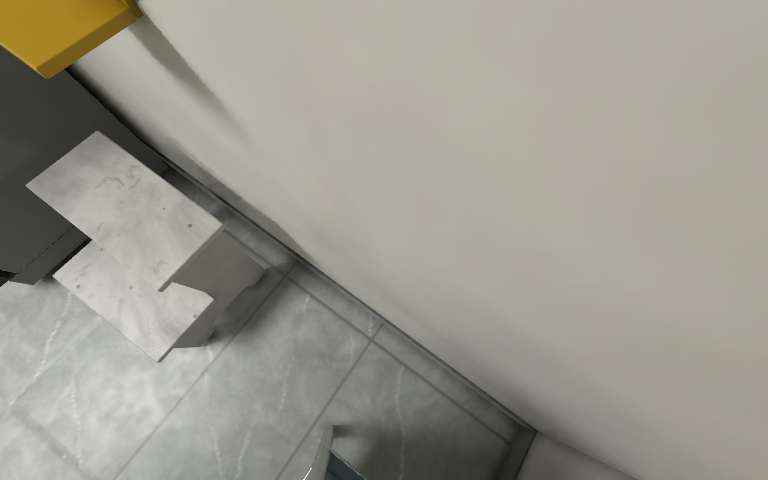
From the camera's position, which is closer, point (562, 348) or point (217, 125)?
point (562, 348)

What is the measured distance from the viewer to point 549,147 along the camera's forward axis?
0.145m

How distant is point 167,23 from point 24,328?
1354mm

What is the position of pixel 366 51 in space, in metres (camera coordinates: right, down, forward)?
(-0.009, -0.101, 0.165)

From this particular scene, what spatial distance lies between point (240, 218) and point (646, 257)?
1277 millimetres

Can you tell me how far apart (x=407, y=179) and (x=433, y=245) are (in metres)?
0.096

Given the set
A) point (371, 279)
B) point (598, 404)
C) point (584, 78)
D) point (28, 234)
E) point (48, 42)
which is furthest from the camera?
point (28, 234)

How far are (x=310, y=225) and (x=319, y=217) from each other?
9.9cm

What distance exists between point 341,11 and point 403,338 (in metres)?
1.101

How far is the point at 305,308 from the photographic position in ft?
3.742

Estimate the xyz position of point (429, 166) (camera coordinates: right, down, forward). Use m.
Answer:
(0.031, -0.051, 0.213)

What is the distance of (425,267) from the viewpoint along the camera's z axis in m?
0.388

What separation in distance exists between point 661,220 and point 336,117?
8.10 inches

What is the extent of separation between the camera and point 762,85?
87 millimetres

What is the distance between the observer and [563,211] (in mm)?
171

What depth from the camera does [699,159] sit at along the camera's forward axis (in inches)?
4.39

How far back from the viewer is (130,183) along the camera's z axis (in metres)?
0.707

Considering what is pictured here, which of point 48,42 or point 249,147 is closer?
point 48,42

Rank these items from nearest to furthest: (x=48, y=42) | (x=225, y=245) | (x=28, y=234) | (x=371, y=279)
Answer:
(x=48, y=42) → (x=371, y=279) → (x=225, y=245) → (x=28, y=234)

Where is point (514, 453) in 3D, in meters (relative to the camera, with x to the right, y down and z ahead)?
(0.433, 0.708, 1.022)

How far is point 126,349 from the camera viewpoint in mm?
1044

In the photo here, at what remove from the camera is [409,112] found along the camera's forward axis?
0.599 ft

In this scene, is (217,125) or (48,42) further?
(217,125)
